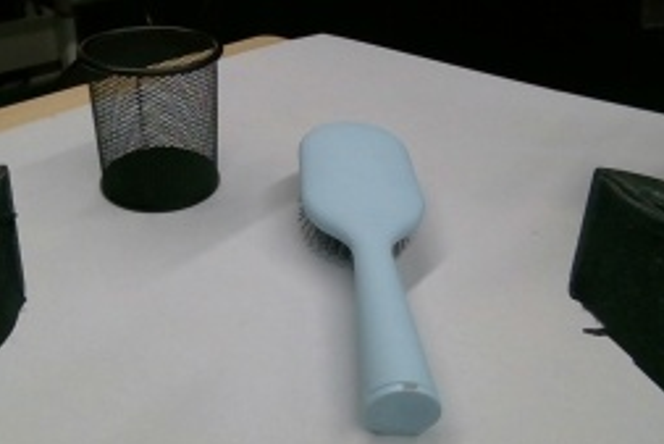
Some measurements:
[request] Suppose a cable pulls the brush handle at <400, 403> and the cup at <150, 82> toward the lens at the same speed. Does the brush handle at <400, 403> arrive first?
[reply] yes
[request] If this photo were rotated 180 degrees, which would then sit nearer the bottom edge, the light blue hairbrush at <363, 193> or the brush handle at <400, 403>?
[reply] the light blue hairbrush
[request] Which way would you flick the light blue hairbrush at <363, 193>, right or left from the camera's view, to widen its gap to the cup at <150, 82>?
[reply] right
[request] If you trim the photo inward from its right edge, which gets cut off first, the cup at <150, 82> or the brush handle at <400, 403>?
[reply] the brush handle
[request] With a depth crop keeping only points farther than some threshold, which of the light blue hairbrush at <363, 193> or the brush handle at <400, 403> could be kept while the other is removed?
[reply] the light blue hairbrush
